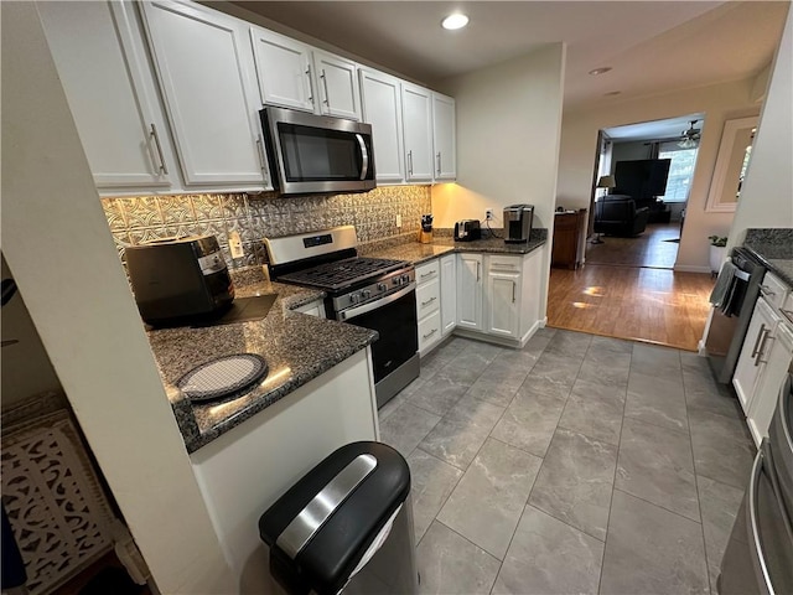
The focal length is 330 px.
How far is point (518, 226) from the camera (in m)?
2.787
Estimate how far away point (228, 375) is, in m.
0.881
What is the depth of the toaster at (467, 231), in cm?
310.7
